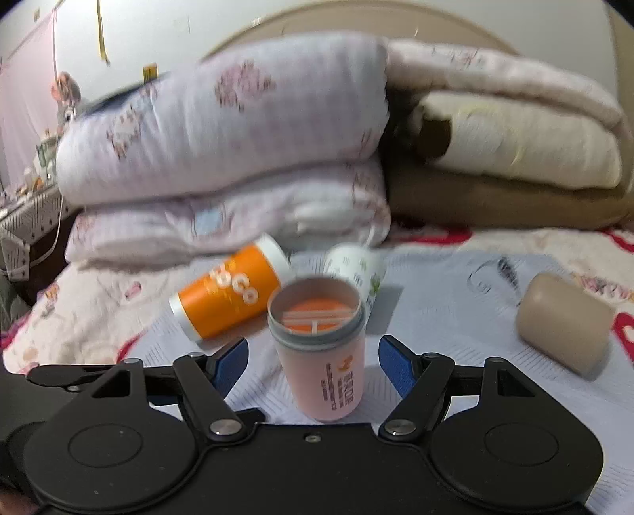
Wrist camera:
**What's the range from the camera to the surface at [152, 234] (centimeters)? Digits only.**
42.2

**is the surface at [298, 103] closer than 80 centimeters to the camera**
Yes.

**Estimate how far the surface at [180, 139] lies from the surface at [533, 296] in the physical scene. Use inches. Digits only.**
17.9

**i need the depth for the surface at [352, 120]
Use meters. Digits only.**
0.333

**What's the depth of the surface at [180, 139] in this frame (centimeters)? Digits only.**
34.3

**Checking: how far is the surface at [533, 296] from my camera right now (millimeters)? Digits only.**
218

